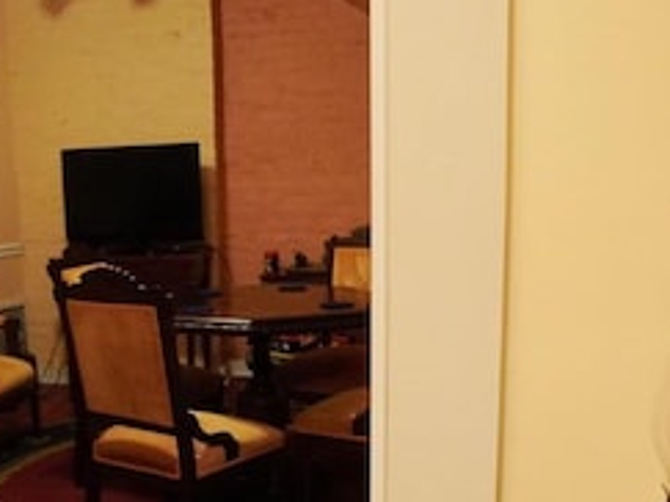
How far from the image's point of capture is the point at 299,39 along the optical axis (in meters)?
5.15

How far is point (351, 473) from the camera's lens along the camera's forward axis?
343cm

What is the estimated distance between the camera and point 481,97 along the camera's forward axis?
71 centimetres

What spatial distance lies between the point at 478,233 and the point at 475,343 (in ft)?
0.31

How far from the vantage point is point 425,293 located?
0.72m

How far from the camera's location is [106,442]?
2525 mm

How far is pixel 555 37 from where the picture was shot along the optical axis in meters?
0.73

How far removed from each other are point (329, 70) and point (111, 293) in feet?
10.3

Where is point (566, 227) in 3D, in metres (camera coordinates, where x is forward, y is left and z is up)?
(0.74, -0.19, 0.02)

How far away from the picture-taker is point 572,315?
0.75 metres

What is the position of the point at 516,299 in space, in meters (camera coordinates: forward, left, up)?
(0.74, -0.15, -0.04)

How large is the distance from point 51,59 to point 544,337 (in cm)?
482

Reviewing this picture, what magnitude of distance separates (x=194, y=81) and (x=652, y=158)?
4.51 metres

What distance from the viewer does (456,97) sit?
0.71 metres

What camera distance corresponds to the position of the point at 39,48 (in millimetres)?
4963

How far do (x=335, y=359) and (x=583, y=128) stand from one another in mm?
2922

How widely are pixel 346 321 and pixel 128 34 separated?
280 centimetres

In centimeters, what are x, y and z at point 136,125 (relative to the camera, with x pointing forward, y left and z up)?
(503, 125, 78)
